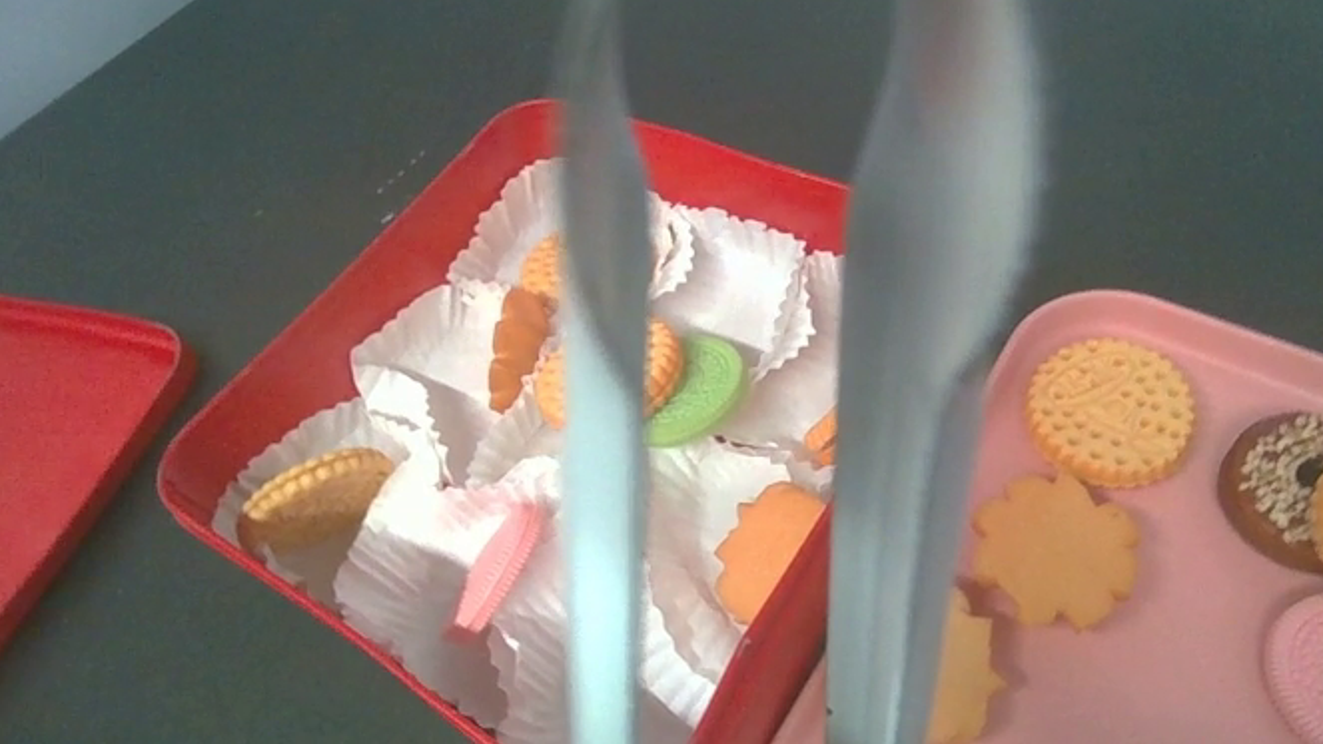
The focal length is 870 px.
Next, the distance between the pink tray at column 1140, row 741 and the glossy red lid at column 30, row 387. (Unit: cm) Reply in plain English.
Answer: Straight-line distance, the pink tray at column 1140, row 741 to the glossy red lid at column 30, row 387: 42.2 cm.
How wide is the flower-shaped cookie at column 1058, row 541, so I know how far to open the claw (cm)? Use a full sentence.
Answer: The width across the flower-shaped cookie at column 1058, row 541 works out to 4.0 cm.
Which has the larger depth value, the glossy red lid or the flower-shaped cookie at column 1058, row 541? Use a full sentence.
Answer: In this photo, of the glossy red lid and the flower-shaped cookie at column 1058, row 541, the more distant one is the glossy red lid.
